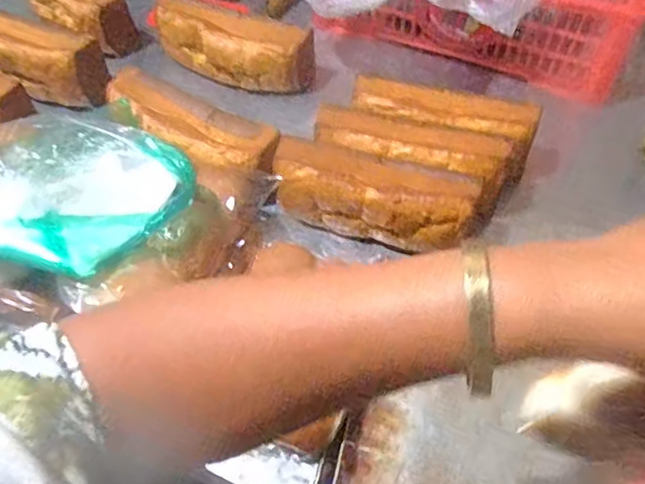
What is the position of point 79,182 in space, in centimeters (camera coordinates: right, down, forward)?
(-24.1, -6.1, 56.8)

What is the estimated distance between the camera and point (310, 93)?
772mm

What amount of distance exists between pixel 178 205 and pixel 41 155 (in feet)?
0.411

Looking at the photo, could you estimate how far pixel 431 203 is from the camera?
56.0 cm

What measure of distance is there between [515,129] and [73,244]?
46.4cm

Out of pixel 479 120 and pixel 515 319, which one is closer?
pixel 515 319

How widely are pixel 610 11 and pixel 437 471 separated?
22.47 inches

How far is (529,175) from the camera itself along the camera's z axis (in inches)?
27.71

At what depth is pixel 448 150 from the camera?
600 millimetres

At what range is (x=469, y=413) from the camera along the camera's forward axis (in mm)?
517

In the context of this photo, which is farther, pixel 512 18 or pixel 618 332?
pixel 512 18

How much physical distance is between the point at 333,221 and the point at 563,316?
0.429 meters

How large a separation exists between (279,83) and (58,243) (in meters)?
0.372

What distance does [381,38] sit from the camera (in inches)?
32.45

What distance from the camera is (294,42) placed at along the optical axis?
0.722 m

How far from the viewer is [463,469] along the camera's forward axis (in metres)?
0.485

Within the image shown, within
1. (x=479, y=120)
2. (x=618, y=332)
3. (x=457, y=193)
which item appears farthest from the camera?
(x=479, y=120)

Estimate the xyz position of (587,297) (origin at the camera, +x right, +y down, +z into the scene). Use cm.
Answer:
(9.3, 1.9, 20.1)

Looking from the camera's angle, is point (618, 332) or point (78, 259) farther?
point (78, 259)

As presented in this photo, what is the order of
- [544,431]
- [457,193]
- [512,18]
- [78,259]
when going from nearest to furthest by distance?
1. [544,431]
2. [78,259]
3. [457,193]
4. [512,18]

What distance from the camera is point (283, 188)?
1.979 ft

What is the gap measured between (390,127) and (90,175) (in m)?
0.318

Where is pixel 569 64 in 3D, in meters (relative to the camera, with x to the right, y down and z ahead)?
(0.329, -0.238, 0.748)
